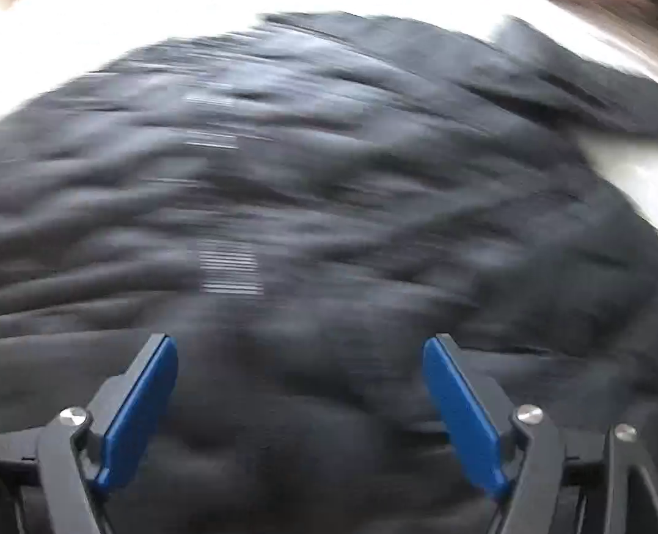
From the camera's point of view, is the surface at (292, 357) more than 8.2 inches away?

no

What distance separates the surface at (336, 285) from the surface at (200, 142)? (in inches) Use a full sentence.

The surface at (336, 285) and the surface at (200, 142) are 6.1 inches apart.

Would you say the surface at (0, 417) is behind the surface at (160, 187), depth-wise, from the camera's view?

no

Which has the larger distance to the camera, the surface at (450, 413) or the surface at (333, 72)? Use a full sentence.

Of the surface at (450, 413) and the surface at (333, 72), the one farther from the camera is the surface at (333, 72).

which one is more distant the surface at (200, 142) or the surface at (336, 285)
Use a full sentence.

Measured from the camera, the farther of the surface at (200, 142) and the surface at (336, 285) is the surface at (200, 142).

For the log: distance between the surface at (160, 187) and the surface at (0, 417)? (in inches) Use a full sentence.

The surface at (0, 417) lies at a distance from the surface at (160, 187) of about 6.9 inches.

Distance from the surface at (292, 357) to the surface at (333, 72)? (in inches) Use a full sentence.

distance from the surface at (333, 72) to the surface at (292, 357) is roughly 10.2 inches

